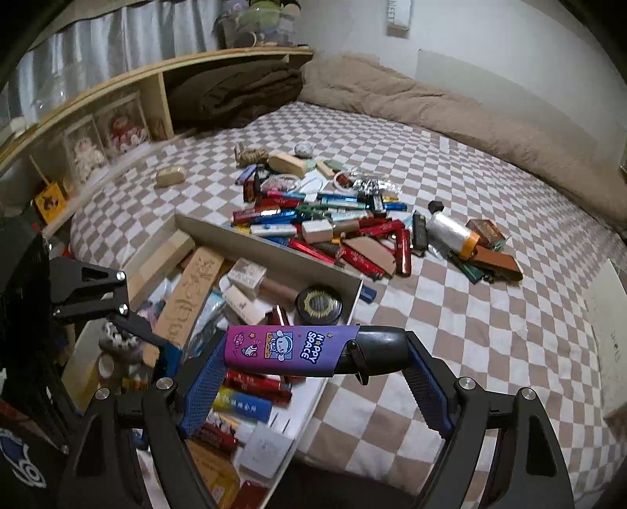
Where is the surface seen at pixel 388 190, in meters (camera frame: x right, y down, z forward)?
(0.126, -0.135, 0.385)

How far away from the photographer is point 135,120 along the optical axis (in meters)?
0.465

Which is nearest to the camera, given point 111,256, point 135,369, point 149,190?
point 135,369

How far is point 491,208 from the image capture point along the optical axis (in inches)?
15.78

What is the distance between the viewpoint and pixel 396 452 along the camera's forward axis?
0.527 feet

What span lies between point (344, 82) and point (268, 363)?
39.78 inches

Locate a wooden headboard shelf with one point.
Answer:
(118,102)

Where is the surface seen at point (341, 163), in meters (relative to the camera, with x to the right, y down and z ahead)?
(0.059, -0.232, 0.494)

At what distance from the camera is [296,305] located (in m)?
0.246

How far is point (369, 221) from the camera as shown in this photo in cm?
34.5

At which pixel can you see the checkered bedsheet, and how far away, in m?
(470, 313), 0.255 m

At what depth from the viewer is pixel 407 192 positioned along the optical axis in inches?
16.69

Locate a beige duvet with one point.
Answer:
(451, 102)

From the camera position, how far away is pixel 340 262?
1.021 ft

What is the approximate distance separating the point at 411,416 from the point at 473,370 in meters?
0.090

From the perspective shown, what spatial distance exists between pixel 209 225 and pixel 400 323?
9.49 inches

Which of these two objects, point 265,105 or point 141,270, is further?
point 265,105

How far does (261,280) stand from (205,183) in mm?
283

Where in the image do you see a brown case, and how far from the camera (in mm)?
(498,262), 282 mm

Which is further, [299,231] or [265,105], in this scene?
[265,105]

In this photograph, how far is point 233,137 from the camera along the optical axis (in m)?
0.569

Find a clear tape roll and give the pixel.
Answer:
(451, 229)
